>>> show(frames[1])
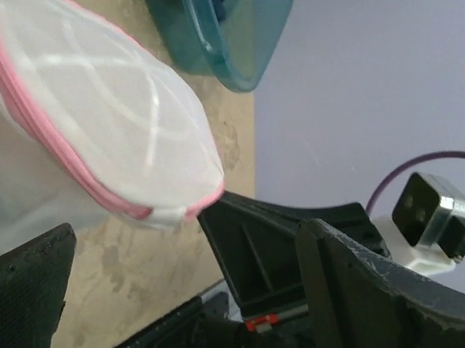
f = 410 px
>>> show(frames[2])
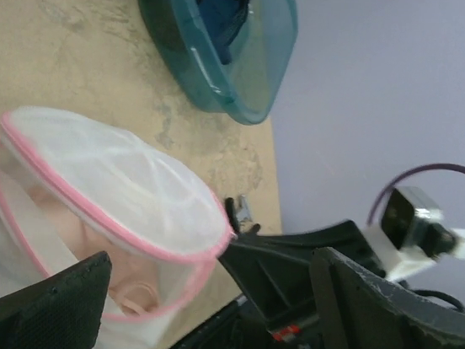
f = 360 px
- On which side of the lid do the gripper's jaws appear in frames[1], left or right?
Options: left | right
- right
